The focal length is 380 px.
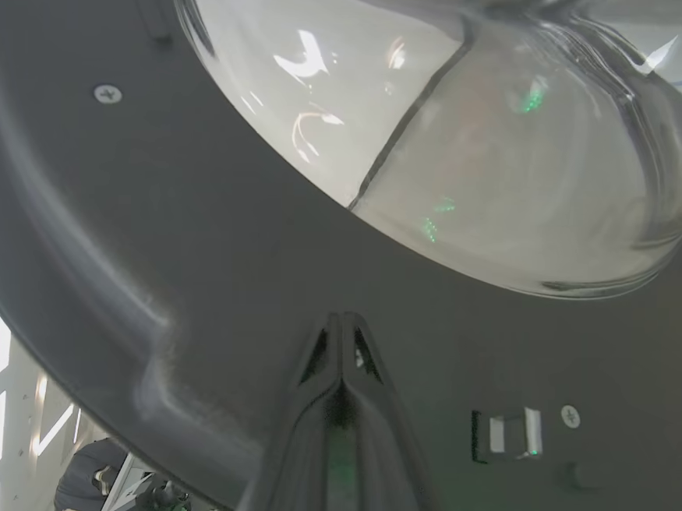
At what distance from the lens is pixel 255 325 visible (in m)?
0.105

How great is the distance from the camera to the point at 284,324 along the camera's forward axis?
10.6cm

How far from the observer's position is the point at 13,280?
0.097 meters

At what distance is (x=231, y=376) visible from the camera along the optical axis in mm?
100

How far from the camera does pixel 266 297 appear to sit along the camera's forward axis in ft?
0.359
